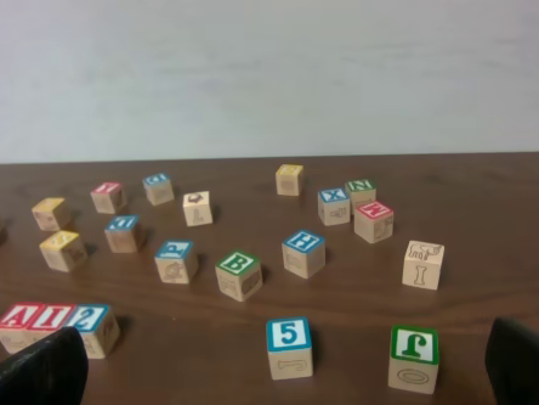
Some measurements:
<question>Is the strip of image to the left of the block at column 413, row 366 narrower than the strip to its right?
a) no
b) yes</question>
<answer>a)</answer>
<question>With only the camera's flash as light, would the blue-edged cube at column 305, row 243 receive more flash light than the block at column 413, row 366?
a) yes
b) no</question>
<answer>b)</answer>
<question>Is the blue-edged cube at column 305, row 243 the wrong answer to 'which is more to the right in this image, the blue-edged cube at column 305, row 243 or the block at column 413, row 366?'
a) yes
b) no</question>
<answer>a)</answer>
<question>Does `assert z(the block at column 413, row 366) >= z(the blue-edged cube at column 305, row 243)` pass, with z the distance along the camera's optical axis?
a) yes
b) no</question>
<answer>b)</answer>
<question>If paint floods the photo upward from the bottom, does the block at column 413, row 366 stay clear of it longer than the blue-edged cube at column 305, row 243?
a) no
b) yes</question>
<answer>a)</answer>
